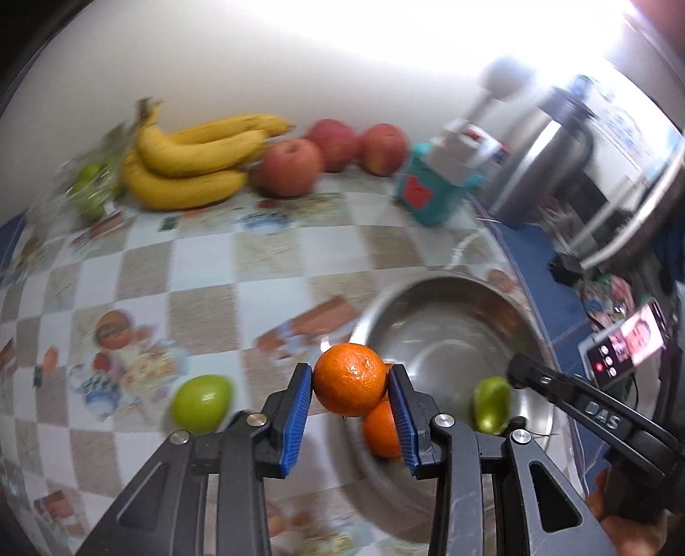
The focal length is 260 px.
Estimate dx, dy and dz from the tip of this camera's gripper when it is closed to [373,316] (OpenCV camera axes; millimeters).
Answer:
(21, -23, 76)

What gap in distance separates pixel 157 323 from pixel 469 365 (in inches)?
11.81

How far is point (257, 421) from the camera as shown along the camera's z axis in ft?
0.243

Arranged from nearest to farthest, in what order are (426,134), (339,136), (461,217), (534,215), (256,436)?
(256,436)
(339,136)
(461,217)
(426,134)
(534,215)

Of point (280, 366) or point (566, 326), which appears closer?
point (280, 366)

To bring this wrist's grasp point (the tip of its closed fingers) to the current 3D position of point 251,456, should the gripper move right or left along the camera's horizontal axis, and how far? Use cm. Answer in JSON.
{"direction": "left", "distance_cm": 2.5}

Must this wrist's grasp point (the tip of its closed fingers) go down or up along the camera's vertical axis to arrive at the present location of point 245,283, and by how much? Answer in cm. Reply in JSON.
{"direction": "up", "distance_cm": 5.1}

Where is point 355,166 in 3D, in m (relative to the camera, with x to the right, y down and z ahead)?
(0.012, -0.202, 0.358)

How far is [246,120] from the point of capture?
248mm

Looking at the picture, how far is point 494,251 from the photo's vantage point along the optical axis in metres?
0.336

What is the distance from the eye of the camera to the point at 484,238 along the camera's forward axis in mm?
344

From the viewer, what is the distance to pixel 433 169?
245mm

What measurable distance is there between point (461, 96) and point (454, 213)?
23.6cm

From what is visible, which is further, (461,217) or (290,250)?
(461,217)

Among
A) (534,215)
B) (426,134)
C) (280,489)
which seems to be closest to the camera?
(280,489)

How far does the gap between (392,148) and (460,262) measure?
18.0 centimetres

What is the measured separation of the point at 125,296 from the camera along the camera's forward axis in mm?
189

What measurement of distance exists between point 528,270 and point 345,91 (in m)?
0.394

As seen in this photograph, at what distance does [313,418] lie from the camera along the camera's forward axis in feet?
0.623

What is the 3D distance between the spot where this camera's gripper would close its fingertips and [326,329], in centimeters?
9.8

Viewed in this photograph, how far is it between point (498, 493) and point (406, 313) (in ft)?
0.634

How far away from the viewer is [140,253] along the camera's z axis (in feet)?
0.693

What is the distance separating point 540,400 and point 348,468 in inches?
8.49

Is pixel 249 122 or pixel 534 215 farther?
pixel 534 215

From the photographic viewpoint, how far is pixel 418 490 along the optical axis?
0.165 m

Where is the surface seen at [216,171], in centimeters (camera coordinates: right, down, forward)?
(-14.8, -14.7, 24.5)

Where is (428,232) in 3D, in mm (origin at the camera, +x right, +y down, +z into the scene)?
(105, -88, 318)
